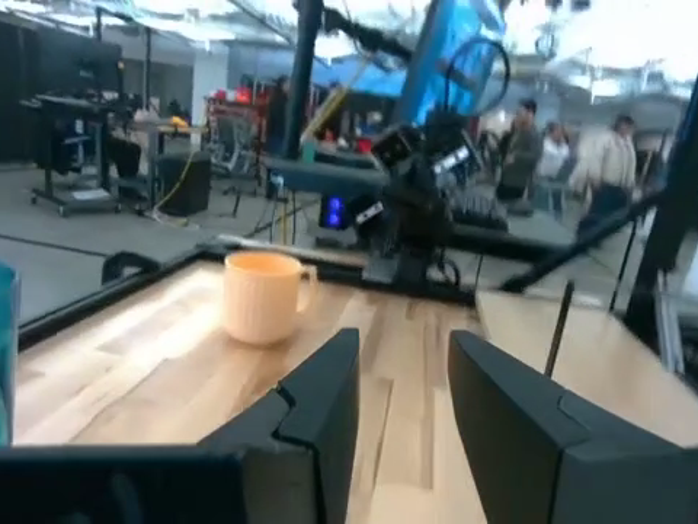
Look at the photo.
Question: Point (64, 125) is how far from the camera? Roughly is fine.
Answer: 4.0 m.

Question: How far into the scene is point (211, 85), counting from the camera? Roughly is fine.
Answer: 4.5 m.

Question: What's farther from the viewpoint: point (630, 221) or point (307, 402)?
Answer: Point (630, 221).

Question: Point (143, 376) — depth? Roughly is fine.
Answer: 0.4 m.

Question: please estimate depth for point (64, 200)
Roughly is fine.
Answer: 3.8 m.

